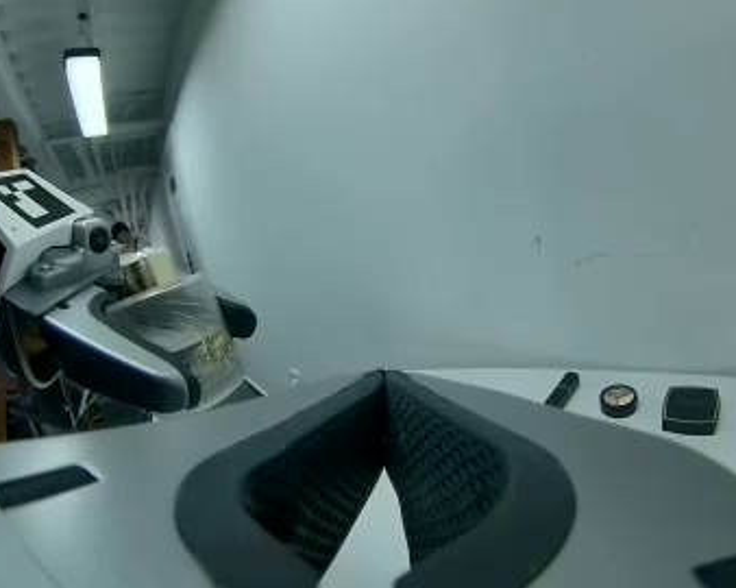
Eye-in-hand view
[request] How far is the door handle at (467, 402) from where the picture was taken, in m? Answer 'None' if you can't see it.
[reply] None
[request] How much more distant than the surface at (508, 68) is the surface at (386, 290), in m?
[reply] 0.42
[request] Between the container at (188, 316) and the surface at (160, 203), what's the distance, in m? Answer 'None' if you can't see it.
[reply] 4.26
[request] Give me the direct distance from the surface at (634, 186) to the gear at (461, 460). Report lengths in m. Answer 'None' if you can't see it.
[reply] None
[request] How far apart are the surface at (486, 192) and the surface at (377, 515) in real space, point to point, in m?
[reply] 0.47
